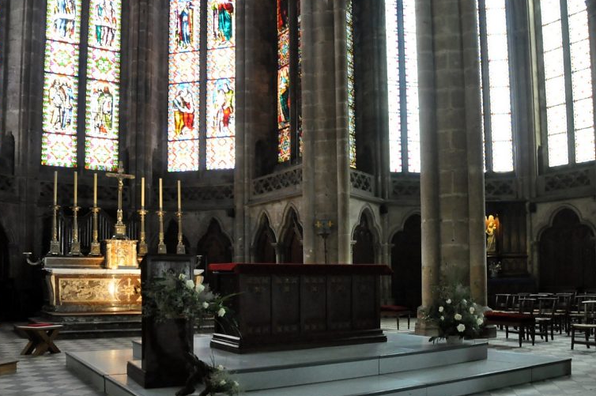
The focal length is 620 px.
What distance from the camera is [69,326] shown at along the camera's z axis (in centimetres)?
1356

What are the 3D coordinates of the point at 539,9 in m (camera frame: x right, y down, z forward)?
(8.31, -6.48, 21.71)

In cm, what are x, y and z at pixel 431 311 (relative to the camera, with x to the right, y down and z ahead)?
(192, 165, 906)

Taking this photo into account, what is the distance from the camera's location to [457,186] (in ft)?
39.2

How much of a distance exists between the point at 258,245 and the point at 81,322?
24.8ft

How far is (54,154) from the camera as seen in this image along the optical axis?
65.4 feet

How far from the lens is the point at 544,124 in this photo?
70.5 feet

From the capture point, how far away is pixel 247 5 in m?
21.1

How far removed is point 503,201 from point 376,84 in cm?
583

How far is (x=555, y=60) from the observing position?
69.8 ft

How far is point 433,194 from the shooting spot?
12086 mm

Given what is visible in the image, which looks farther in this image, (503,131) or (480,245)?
(503,131)

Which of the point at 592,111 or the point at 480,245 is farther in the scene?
the point at 592,111

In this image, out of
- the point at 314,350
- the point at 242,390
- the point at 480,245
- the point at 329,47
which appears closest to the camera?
the point at 242,390

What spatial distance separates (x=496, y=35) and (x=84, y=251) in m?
15.9

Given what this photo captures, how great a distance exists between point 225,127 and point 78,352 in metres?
13.3

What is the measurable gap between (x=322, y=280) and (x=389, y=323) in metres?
8.98

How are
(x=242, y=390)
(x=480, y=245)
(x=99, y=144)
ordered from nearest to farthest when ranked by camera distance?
(x=242, y=390) < (x=480, y=245) < (x=99, y=144)

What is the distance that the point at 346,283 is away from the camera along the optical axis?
358 inches

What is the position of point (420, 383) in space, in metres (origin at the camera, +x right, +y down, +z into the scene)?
(1.33, 2.01, 6.76)

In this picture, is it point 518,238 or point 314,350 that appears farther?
point 518,238

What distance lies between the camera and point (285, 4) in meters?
20.9

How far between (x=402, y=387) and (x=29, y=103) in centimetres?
1635
